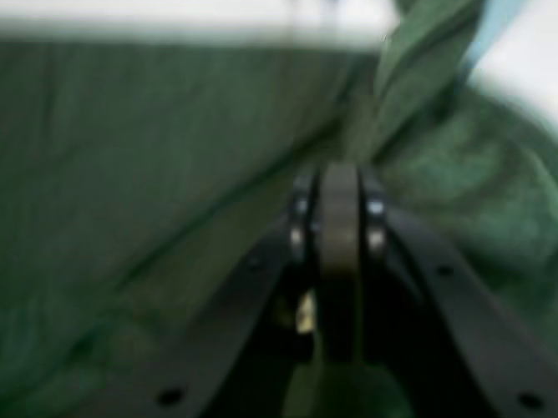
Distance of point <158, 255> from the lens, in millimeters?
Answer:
253
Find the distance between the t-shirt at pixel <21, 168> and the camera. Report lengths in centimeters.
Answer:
28
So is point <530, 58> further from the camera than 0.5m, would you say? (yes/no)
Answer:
no
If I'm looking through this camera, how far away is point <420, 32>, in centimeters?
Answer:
20
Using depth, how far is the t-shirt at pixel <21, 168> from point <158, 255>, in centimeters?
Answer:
10
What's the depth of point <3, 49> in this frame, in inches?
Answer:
11
